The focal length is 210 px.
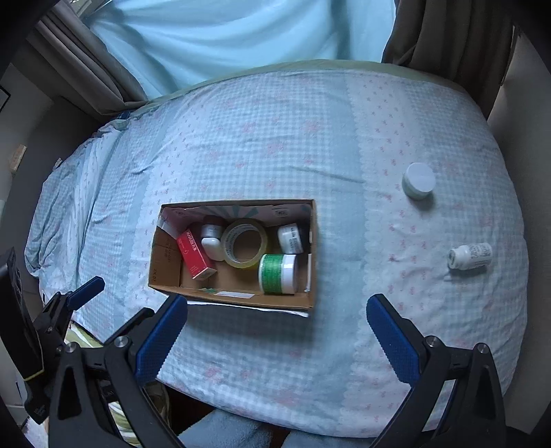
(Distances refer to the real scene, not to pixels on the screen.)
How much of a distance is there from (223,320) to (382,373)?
32.5 cm

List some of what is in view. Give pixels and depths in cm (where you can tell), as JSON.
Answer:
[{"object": "tape roll", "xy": [243, 243], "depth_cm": 42.3}, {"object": "red carton", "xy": [194, 257], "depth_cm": 39.5}, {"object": "green-labelled jar", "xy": [278, 273], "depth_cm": 32.4}, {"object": "silver-capped bottle", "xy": [211, 237], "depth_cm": 39.4}, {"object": "small white bottle", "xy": [470, 257]}, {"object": "wall", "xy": [517, 114]}]

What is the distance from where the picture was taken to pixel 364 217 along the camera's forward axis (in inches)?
14.88

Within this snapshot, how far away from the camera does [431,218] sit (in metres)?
0.338

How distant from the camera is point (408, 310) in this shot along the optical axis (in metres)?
0.308

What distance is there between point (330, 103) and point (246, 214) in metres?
0.369

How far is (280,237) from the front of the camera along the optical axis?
0.356 meters

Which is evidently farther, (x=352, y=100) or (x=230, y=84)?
(x=230, y=84)

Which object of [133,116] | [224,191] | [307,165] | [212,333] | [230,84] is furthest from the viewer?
[133,116]

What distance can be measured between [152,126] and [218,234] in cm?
60.0

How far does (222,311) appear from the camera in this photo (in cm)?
39.4

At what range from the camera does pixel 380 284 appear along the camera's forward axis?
339 mm

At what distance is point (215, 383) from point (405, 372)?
0.424m

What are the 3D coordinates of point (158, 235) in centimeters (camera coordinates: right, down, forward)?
(-23.5, 0.1, 37.8)

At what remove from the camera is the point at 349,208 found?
390 mm

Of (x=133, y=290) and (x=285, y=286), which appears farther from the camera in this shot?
(x=133, y=290)

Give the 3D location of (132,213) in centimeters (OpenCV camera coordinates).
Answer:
(-44.0, -6.7, 53.8)

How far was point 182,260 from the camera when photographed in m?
0.446
